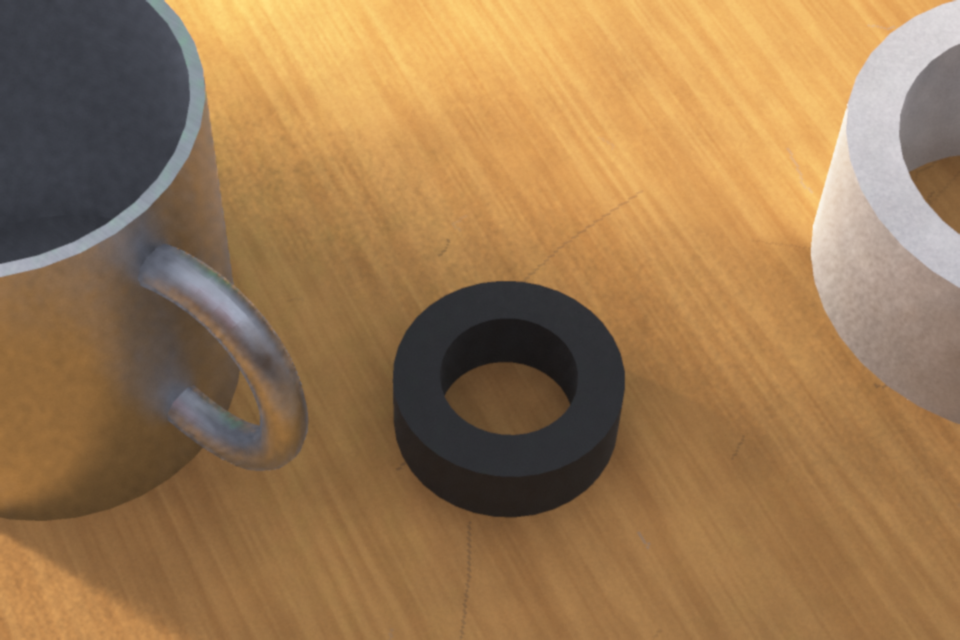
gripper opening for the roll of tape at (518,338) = 52 mm
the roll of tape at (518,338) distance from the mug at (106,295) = 114 mm
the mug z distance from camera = 373 mm
